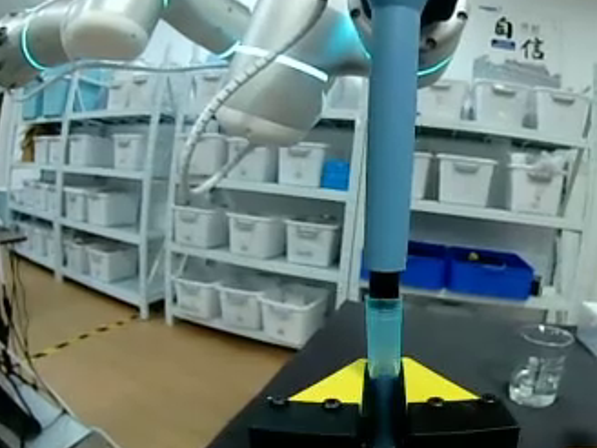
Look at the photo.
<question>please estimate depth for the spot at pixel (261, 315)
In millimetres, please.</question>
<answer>about 2113 millimetres</answer>
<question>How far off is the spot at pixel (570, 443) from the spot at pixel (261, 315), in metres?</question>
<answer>about 1.94 metres</answer>
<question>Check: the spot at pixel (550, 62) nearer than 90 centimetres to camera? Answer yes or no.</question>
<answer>no</answer>
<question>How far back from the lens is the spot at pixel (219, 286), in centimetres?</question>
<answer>about 221 centimetres</answer>
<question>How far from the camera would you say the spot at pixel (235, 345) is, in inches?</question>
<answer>about 87 inches</answer>
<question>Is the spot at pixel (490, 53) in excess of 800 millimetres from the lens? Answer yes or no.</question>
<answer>yes</answer>
